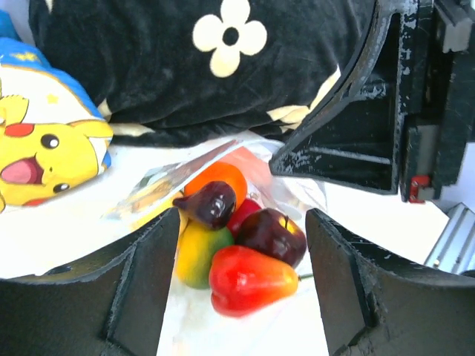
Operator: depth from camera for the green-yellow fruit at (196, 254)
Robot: 11.5 inches.
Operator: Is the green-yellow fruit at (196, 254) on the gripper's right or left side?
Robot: Left.
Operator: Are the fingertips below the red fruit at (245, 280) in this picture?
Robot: No.
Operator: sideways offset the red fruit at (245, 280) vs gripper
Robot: 0.1 inches to the right.
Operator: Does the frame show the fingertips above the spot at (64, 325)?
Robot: Yes.
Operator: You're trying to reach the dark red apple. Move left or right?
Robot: Right.
